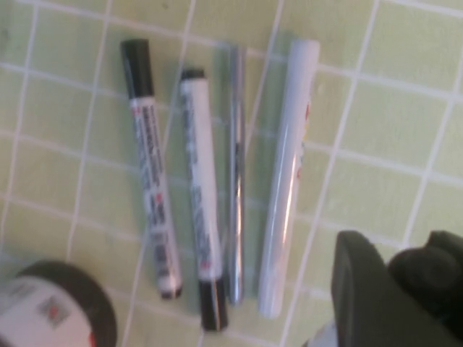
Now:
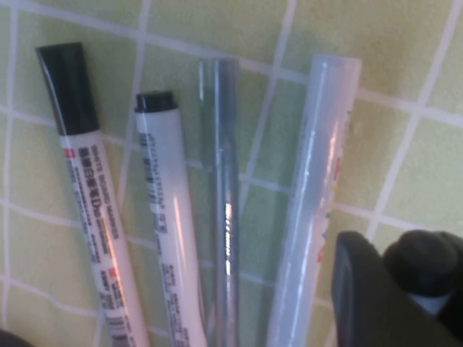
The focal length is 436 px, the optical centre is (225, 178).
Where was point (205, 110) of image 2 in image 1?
[223, 82]
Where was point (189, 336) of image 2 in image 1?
[210, 240]
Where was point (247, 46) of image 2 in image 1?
[250, 41]
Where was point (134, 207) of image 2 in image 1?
[174, 153]
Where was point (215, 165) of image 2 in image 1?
[229, 117]
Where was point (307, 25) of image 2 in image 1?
[287, 26]
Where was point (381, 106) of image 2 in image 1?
[334, 75]
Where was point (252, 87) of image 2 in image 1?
[254, 66]
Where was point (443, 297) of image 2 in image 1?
on the gripper
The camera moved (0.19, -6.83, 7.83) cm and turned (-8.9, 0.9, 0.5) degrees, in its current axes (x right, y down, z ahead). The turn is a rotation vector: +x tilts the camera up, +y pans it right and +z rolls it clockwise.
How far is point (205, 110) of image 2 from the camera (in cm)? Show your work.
Same point in image 1: (223, 82)
Lens distortion: small
Without the rotation = (223, 82) rotated by (8.9, -0.9, -0.5) degrees = (215, 8)
Shift in y = 8 - 110 = -102 px
Pixels from centre = 8 - 178 = -170 px
Depth = (focal length * move down - pixels from centre * move ahead) / shift = (436 * (-6.83) - (-170) * 7.83) / (-102) = (-2977.88 - (-1331.1)) / (-102) = -1646.78 / (-102) = 16.1 cm
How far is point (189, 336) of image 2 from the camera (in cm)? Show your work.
Same point in image 1: (210, 240)
Lens distortion: small
Without the rotation = (210, 240) rotated by (8.9, -0.9, -0.5) degrees = (204, 172)
Shift in y = 172 - 336 = -164 px
Pixels from centre = 172 - 178 = -6 px
Depth = (focal length * move down - pixels from centre * move ahead) / shift = (436 * (-6.83) - (-6) * 7.83) / (-164) = (-2977.88 - (-46.98)) / (-164) = -2930.9 / (-164) = 17.9 cm
